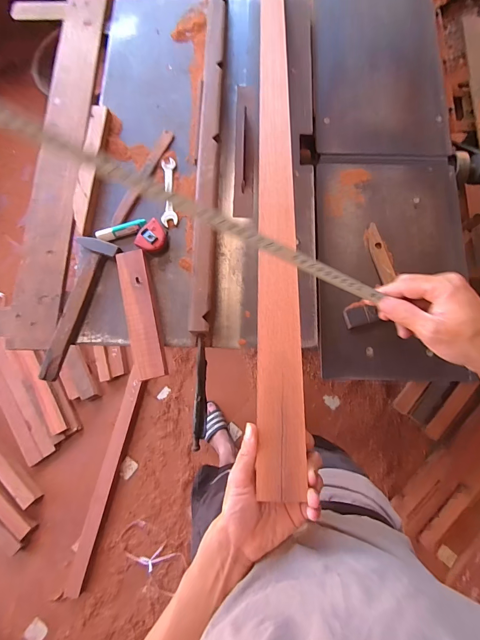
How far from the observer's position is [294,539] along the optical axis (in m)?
0.392

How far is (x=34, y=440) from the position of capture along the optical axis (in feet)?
4.526

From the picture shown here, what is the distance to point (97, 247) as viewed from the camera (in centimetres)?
67.7

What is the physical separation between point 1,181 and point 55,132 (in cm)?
117.1

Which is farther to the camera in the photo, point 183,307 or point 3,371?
point 3,371

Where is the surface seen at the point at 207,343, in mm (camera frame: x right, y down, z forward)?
(-61, 40, 662)

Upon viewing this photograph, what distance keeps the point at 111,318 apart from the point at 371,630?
61.4 cm

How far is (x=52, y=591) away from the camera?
137.0cm

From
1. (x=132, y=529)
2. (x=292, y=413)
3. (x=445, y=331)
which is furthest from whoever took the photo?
(x=132, y=529)

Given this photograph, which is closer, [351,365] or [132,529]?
[351,365]

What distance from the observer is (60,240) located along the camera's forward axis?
0.723 meters

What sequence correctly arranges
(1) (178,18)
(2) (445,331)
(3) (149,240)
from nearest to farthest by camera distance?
(2) (445,331)
(3) (149,240)
(1) (178,18)

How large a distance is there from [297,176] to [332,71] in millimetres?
316

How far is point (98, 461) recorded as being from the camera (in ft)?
4.632

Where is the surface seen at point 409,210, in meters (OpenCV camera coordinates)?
(0.384, -0.252, 0.711)

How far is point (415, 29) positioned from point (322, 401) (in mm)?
1255

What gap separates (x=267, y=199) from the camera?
1.598 ft

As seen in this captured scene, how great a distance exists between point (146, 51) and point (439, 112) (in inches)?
28.83

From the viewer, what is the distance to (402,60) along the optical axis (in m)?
0.791

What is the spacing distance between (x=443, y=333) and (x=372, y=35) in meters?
0.944

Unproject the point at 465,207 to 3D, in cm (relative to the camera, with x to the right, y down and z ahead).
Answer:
(79.1, -40.2, 108.7)

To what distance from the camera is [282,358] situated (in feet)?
1.307
